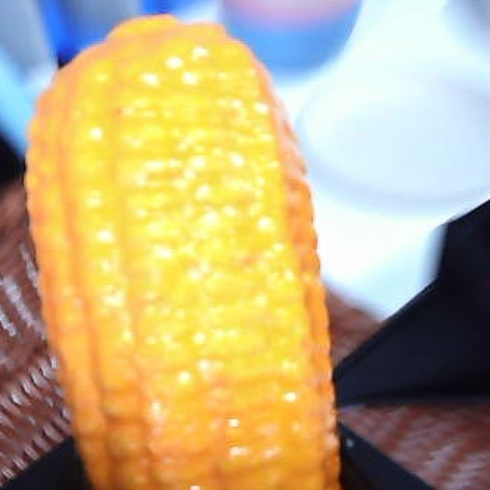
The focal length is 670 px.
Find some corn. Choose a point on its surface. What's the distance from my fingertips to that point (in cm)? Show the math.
Where the fingertips would meet: pixel (213, 444), depth: about 13.3 cm
Corn: pixel (189, 338), depth: about 9.5 cm
Forward = object depth - fingertip depth = 9.5 - 13.3 = -3.8 cm
Right of the fingertips: about -0.3 cm
Down from the fingertips: about -2.3 cm
Straight-line distance = sqrt(forward^2 + right^2 + down^2) = sqrt((-3.8)^2 + (-0.3)^2 + (-2.3)^2) = 4.5 cm
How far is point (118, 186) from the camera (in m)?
0.094
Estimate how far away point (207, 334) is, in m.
0.095
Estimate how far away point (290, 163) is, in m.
0.103
